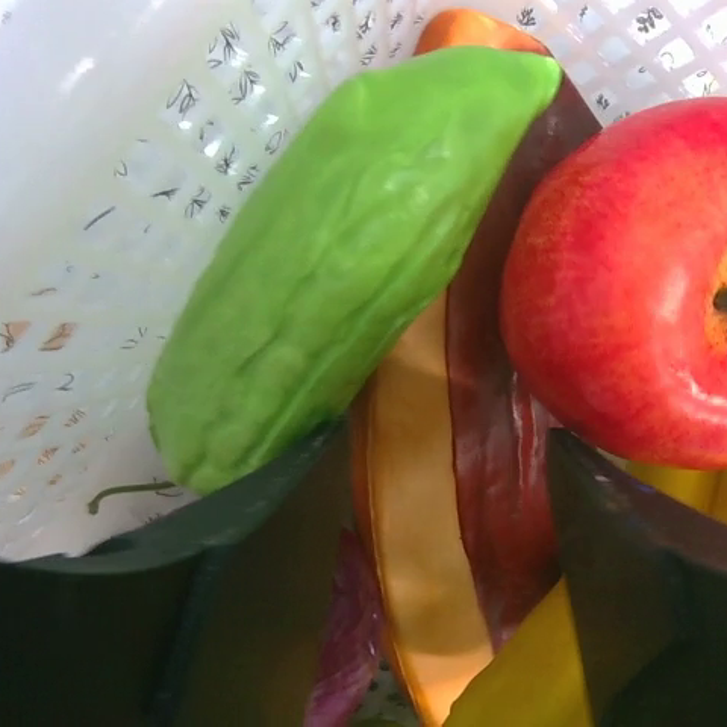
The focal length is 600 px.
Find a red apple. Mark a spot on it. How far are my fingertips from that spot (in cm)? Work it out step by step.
Where the fingertips would meet: at (444, 441), depth ~ 14.9 cm
Red apple: at (695, 279), depth ~ 10.5 cm
Ahead = object depth - fingertip depth = 10.5 - 14.9 = -4.4 cm
Right of the fingertips ~ 4.5 cm
Down from the fingertips ~ -3.4 cm
Straight-line distance = sqrt(ahead**2 + right**2 + down**2) = sqrt((-4.4)**2 + 4.5**2 + (-3.4)**2) = 7.2 cm
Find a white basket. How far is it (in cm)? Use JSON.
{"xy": [134, 117], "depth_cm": 15.5}
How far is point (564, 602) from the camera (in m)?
0.134
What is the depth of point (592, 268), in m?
0.108
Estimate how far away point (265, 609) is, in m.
0.089
